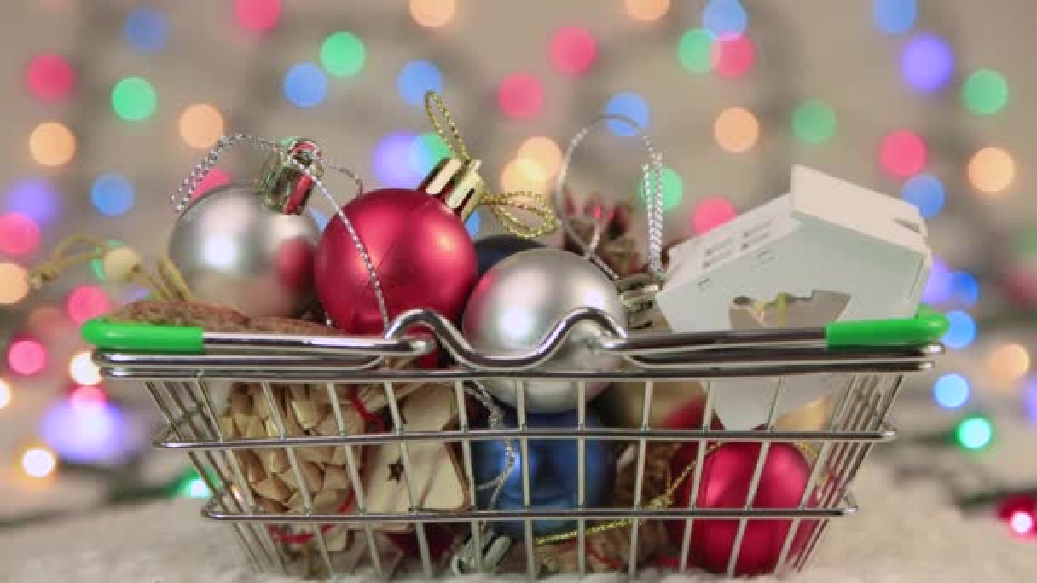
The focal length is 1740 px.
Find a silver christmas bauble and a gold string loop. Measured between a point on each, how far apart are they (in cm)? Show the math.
Silver christmas bauble: pixel (534, 312), depth ≈ 38.8 cm
Gold string loop: pixel (493, 200), depth ≈ 44.4 cm
Offset in the image plane ≈ 3.0 cm
Depth offset = 44.4 - 38.8 = 5.6 cm
Total distance = sqrt(offset in the image plane^2 + depth offset^2) = sqrt(3.0^2 + 5.6^2) = 6.4 cm
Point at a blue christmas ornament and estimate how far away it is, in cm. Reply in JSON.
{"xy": [544, 473], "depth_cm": 40.0}
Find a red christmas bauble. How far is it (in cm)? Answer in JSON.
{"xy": [396, 258], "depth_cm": 40.0}
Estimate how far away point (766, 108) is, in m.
0.574
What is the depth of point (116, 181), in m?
0.570
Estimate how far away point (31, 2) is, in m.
0.562
